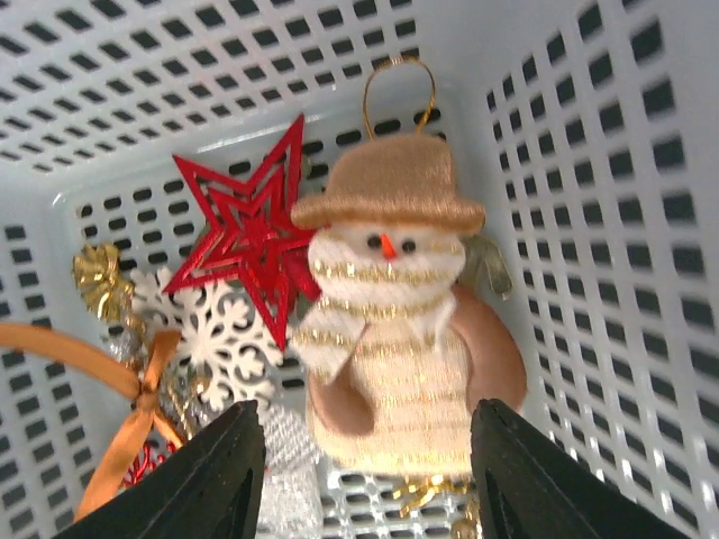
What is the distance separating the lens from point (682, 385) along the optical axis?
100 millimetres

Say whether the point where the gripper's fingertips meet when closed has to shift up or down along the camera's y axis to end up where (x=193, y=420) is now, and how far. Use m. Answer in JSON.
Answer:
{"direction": "down", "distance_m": 0.032}

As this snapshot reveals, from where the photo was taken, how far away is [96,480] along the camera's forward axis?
0.584 feet

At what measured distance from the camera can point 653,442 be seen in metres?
0.115

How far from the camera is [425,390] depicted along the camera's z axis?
15.8 centimetres

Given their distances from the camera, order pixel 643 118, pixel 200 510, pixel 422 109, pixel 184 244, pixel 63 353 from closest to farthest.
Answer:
pixel 200 510
pixel 643 118
pixel 63 353
pixel 422 109
pixel 184 244

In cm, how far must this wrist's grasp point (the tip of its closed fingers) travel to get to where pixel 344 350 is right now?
5.5

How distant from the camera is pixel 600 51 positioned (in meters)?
0.099

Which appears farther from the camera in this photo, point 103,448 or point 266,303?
point 103,448

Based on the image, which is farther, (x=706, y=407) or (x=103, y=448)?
(x=103, y=448)

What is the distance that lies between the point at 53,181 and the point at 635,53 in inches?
8.29

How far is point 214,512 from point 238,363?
123mm

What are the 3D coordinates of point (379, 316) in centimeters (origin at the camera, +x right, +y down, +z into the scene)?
(0.8, 1.5, 14.9)

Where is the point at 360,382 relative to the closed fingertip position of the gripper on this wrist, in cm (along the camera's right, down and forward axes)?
(-0.1, 0.7, 6.5)

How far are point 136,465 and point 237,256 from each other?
0.108 m

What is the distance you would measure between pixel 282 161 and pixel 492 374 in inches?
4.48

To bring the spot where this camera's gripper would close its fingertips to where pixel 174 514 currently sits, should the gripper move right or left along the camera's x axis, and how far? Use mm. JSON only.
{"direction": "left", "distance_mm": 25}

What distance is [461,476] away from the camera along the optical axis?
17.8 centimetres

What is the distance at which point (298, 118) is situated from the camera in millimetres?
170

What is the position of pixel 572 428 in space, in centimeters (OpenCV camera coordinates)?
(7.7, 5.6, 15.5)

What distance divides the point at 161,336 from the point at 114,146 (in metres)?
0.079

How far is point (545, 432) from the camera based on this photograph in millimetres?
173

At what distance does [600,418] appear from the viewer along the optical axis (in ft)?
0.446

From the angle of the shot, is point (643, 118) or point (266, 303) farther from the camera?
point (266, 303)

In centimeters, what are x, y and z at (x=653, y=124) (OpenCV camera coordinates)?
(6.3, -3.1, 9.2)

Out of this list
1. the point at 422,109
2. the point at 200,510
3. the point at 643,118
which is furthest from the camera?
the point at 422,109

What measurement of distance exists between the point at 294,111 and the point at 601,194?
0.373 ft
